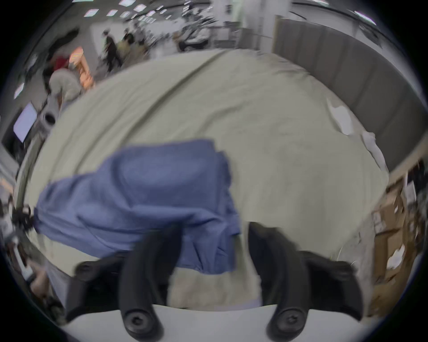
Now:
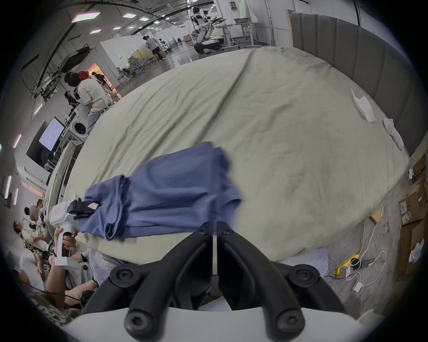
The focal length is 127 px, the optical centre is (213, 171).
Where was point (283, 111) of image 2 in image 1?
[227, 116]
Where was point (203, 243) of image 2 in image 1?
on the gripper
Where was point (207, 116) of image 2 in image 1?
[136, 120]
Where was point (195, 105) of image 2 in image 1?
[133, 106]
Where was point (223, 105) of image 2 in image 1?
[158, 107]
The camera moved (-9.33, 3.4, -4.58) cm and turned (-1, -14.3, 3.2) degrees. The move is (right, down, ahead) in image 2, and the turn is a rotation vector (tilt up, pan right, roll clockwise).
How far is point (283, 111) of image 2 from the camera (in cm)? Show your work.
Same point in image 1: (227, 116)
Lens distortion: too large to triangulate
Estimated depth ≈ 25.0 cm
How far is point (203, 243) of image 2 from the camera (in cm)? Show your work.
Same point in image 1: it moves with the camera, so can't triangulate
Estimated depth ≈ 7.5 cm
